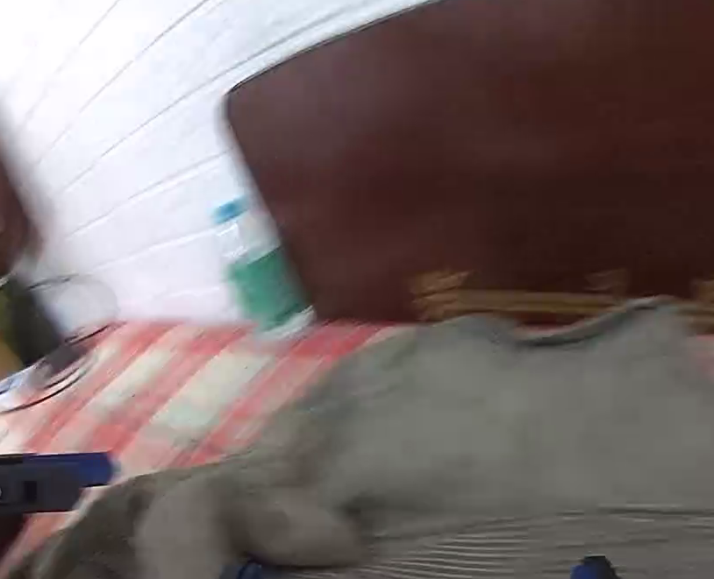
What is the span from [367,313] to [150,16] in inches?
15.30

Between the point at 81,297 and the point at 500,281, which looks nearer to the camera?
the point at 500,281

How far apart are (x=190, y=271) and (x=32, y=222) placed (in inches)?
21.08

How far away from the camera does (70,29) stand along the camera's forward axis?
1.876 ft

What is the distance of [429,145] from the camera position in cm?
40.1

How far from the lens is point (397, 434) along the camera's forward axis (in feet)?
0.92

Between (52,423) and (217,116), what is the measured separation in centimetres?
44.1

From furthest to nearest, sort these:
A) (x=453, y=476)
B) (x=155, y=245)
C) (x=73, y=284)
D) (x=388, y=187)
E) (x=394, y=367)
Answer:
(x=73, y=284), (x=155, y=245), (x=388, y=187), (x=394, y=367), (x=453, y=476)

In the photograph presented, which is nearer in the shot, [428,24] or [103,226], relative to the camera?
[428,24]

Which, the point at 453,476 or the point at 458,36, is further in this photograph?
the point at 458,36

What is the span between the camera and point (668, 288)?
1.042ft

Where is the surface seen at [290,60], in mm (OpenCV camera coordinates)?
(-57, -191, 419)

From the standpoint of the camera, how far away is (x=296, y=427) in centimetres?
32.4

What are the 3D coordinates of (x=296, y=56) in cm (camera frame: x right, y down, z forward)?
(-5.2, -19.2, 41.4)

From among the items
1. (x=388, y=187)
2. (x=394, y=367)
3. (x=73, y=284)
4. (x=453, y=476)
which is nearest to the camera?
(x=453, y=476)

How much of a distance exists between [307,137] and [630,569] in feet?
1.31

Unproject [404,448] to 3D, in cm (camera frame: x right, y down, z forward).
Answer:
(2.4, 8.1, 26.8)

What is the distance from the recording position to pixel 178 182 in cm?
60.5

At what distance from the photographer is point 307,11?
1.288 feet

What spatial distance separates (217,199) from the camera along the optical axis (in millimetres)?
574

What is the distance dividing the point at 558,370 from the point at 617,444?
0.06m

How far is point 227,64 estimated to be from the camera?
0.47 m

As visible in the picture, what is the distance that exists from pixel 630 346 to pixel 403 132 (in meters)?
0.23
